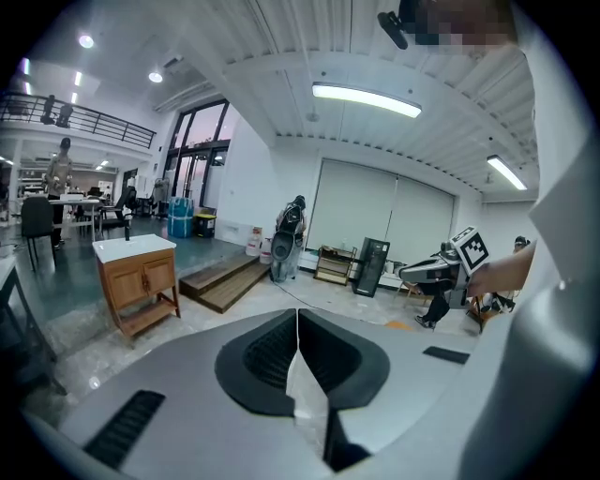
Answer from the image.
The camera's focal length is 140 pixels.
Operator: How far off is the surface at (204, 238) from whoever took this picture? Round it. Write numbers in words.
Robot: two hundred ninety-one centimetres
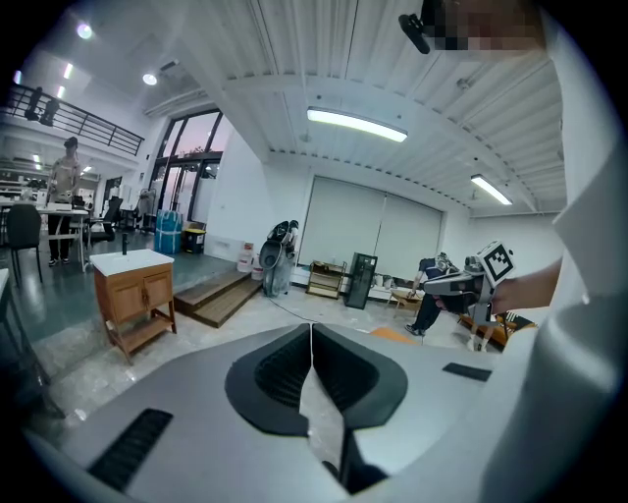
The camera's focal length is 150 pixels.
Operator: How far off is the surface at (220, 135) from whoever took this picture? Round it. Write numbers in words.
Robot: three hundred nineteen centimetres
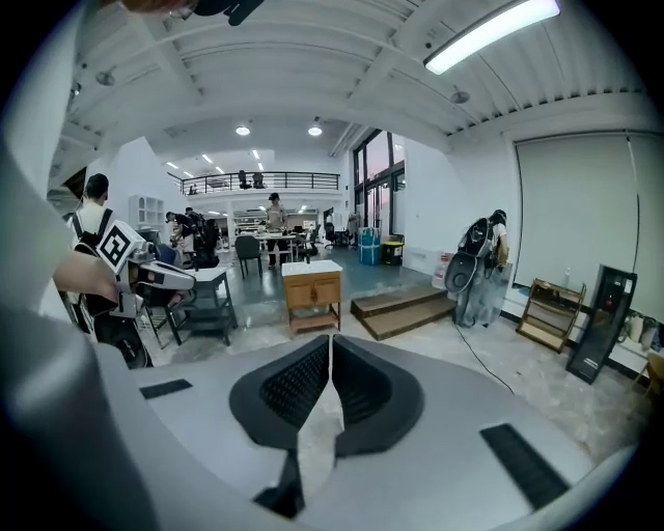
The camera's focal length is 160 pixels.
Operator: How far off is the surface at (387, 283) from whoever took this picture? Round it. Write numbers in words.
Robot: two hundred forty-two centimetres
